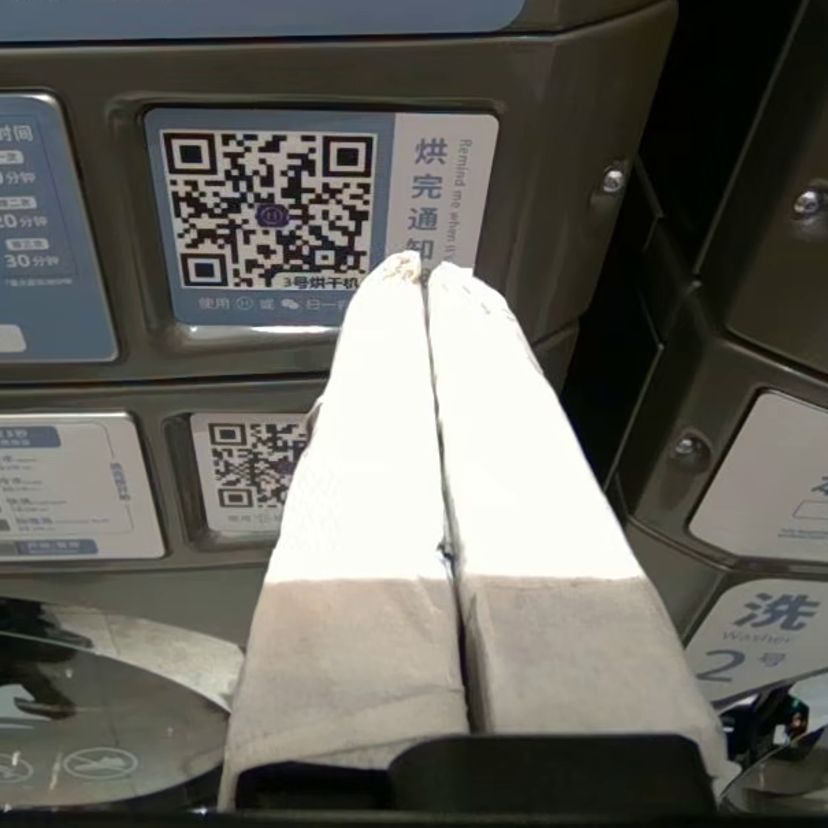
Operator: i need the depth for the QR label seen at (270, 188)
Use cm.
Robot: Around 26.4 cm.
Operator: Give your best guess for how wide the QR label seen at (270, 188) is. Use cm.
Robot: Around 6.0 cm.
